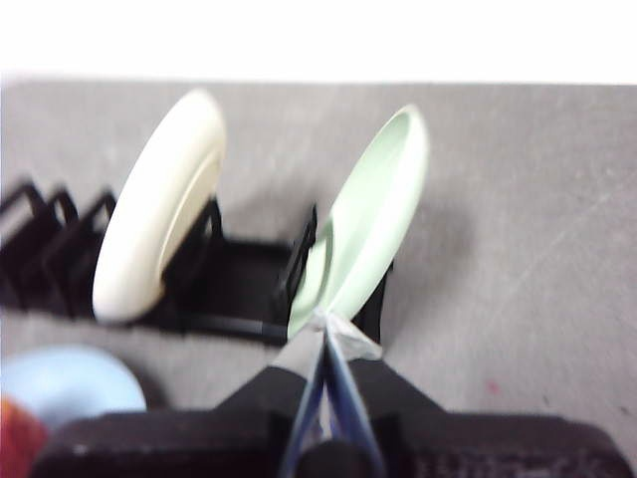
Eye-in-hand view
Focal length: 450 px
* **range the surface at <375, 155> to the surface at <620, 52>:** 19.1 in
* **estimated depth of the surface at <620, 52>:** 25.4 in
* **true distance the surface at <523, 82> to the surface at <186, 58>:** 22.7 in
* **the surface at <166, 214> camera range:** 12.5 in
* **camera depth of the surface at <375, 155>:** 16.0 in
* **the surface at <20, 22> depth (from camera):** 33.3 in
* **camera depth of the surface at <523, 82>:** 27.8 in
